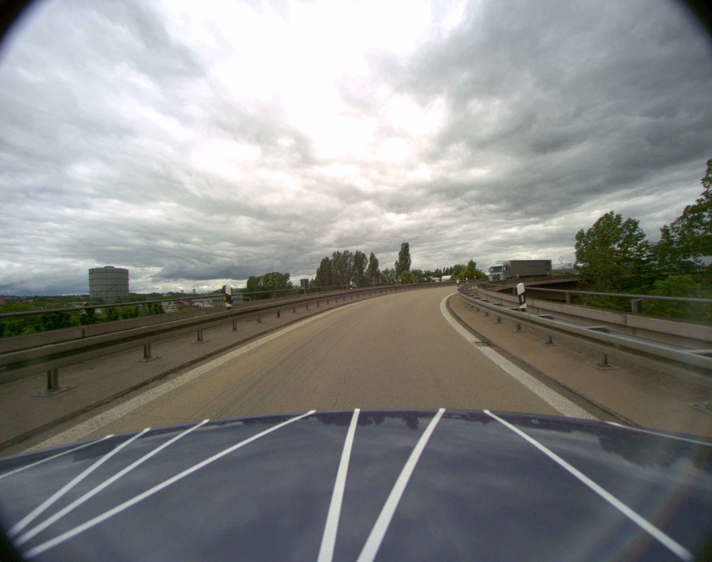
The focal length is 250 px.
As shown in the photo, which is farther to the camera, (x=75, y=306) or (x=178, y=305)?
(x=75, y=306)

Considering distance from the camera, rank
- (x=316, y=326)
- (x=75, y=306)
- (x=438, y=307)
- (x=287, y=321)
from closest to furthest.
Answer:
1. (x=316, y=326)
2. (x=287, y=321)
3. (x=438, y=307)
4. (x=75, y=306)

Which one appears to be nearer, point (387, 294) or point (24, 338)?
point (387, 294)

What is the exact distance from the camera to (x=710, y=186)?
113 ft

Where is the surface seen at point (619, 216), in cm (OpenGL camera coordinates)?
(4698, 1154, -4462)

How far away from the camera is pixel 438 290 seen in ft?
95.8

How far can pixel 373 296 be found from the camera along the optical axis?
69.8ft

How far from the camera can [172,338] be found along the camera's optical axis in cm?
491

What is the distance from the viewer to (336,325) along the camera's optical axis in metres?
9.18

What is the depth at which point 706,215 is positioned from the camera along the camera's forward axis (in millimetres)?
37537

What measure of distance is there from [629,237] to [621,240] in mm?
1107

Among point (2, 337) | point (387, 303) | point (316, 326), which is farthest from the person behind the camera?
point (2, 337)

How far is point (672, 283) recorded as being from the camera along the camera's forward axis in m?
28.7

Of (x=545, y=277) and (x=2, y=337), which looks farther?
(x=545, y=277)

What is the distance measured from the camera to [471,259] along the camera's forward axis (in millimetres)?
53254

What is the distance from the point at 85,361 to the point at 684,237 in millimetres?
69427

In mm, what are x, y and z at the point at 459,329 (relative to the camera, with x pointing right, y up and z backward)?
(3370, -1563, -8120)

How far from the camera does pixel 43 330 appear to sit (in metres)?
27.3

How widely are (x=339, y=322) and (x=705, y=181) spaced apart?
5780 cm

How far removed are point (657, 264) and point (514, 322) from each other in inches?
2281

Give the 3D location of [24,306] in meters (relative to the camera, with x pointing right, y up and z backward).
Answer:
(-41.98, -3.27, -32.12)

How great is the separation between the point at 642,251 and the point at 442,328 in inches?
2304

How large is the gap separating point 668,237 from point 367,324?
6286 centimetres
